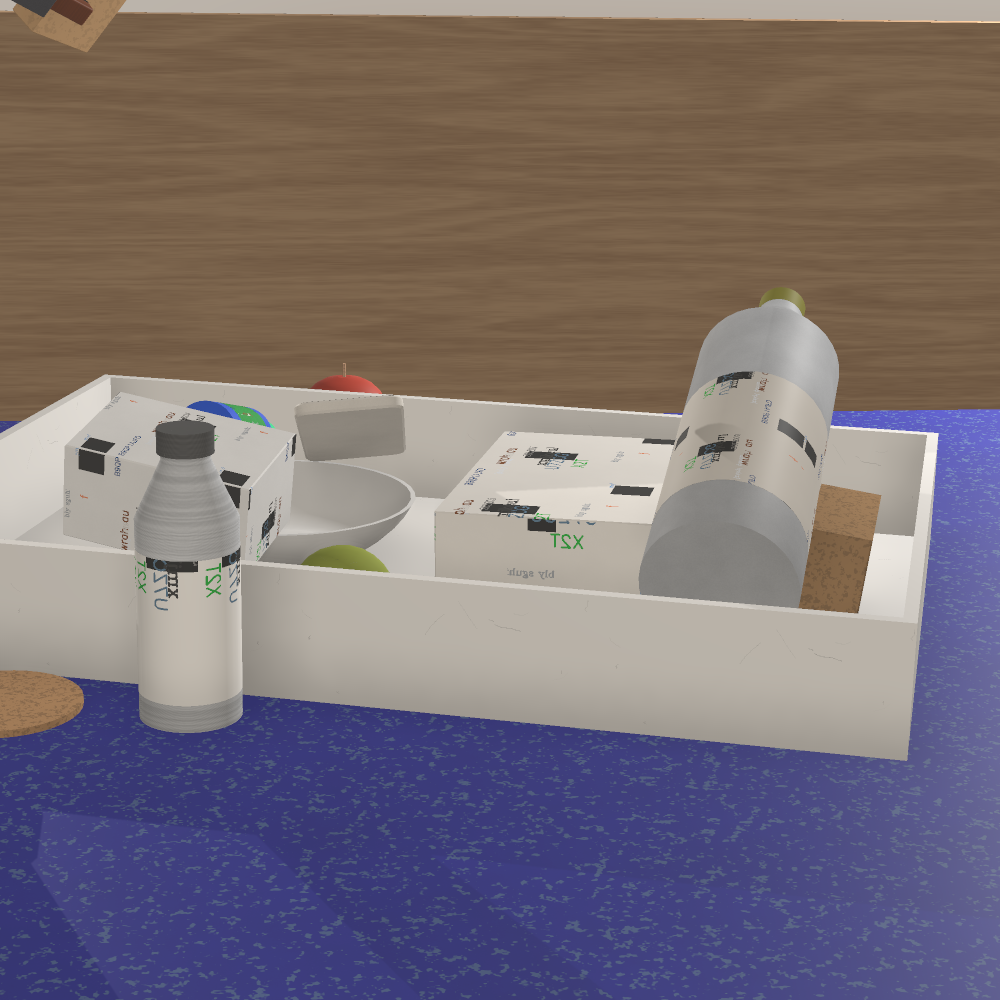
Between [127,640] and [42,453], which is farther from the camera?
[42,453]

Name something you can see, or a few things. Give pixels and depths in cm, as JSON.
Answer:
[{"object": "box", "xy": [839, 549], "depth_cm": 126.2}, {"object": "phone", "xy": [351, 427], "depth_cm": 142.1}]

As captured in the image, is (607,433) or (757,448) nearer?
(757,448)

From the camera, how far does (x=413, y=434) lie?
5.113 feet

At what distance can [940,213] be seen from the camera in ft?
6.467

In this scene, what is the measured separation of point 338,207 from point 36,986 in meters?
1.111

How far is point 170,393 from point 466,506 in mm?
341

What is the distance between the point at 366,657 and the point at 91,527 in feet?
0.741

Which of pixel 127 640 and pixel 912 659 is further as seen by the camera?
pixel 127 640

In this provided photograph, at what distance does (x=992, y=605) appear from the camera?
1372 mm

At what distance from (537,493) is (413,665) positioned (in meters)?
0.226

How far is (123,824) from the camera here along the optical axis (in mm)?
1039

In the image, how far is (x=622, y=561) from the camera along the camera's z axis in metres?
1.314

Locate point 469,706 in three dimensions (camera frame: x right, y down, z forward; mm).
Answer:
(-16, 111, 1175)

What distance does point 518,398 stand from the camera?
1971 millimetres

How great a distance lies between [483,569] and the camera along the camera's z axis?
1.335 m

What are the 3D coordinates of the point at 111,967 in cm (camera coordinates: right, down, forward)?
(-16.0, 19.3, 90.5)

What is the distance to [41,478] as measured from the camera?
149.0 centimetres
